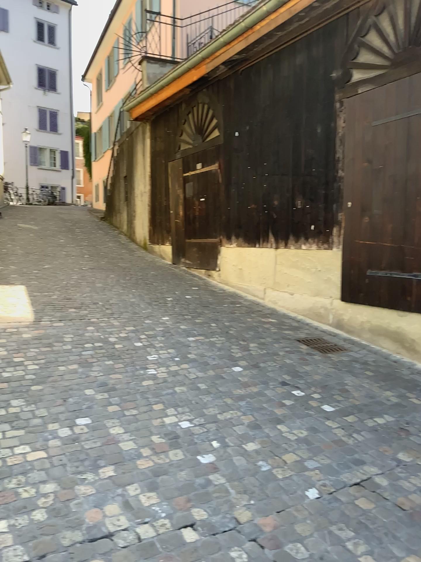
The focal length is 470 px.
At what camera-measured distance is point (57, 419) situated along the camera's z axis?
310 centimetres

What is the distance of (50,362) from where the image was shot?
4016 millimetres

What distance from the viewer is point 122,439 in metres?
2.92

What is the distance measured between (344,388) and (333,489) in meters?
1.49

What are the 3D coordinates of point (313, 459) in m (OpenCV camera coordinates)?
(0.62, 1.10, 2.86)

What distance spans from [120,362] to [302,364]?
5.62ft

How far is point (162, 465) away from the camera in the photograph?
2.68 metres

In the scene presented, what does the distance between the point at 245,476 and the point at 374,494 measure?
2.33ft

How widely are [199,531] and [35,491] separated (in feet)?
2.85

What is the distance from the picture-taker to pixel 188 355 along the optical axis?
4.45 m

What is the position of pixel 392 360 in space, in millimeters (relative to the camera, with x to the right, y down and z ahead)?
(1867, 831, 4816)

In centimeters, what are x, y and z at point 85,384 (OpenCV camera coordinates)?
(-98, 82, 365)

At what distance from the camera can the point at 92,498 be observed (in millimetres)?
2352

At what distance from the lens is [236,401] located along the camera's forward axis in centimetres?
358

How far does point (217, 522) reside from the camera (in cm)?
224

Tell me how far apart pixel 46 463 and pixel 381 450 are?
2.07m

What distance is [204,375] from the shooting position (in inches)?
158
